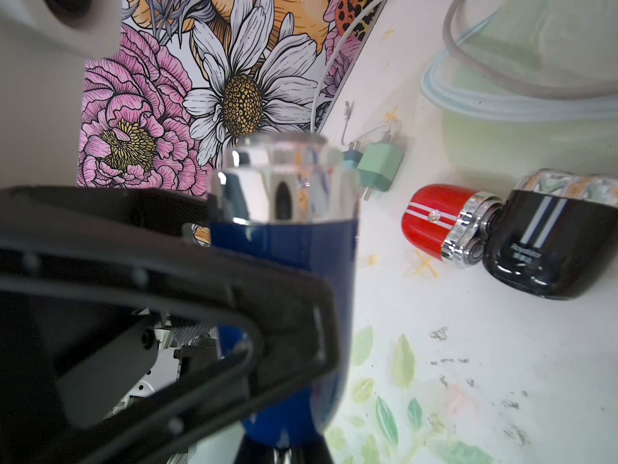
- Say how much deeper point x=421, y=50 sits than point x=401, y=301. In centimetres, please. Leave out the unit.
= 6
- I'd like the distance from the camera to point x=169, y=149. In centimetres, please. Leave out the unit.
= 47
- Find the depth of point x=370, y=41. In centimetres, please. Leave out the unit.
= 42
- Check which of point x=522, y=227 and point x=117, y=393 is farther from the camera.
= point x=522, y=227
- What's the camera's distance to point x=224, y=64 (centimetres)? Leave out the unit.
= 44
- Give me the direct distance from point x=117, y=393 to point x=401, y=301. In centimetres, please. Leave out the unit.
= 25
